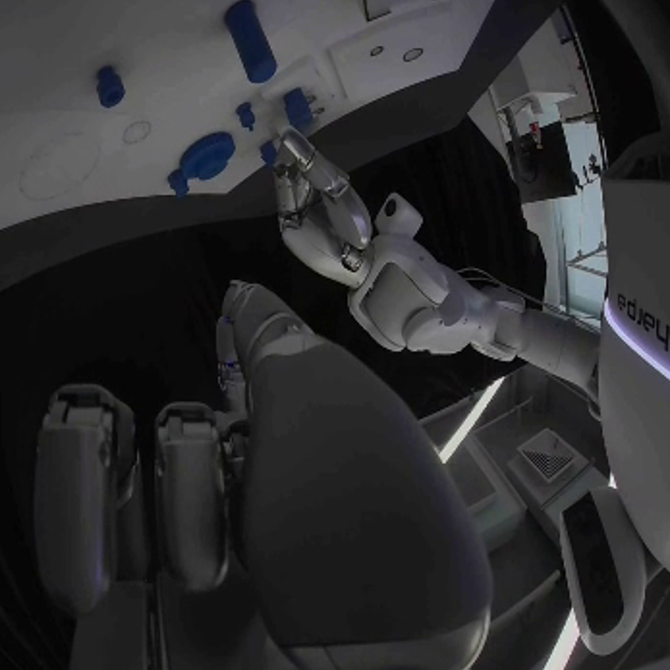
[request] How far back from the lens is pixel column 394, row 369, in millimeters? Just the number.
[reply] 1258
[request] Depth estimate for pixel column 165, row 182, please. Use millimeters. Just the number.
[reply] 241
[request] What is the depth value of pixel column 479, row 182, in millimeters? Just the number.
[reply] 1324
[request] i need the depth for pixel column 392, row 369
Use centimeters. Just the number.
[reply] 125
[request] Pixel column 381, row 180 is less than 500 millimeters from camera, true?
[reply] No
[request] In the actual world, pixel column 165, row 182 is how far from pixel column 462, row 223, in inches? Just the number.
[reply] 55
